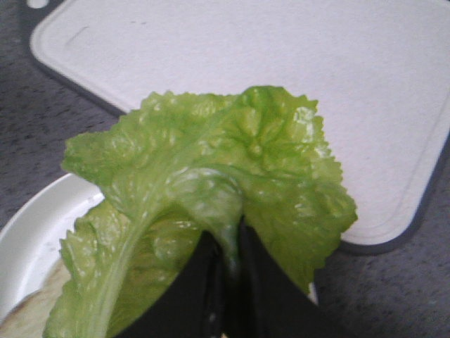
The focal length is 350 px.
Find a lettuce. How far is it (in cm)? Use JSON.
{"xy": [193, 162], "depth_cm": 13.6}
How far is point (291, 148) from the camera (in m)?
0.148
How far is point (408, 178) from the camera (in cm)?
23.1
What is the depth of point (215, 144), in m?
0.140
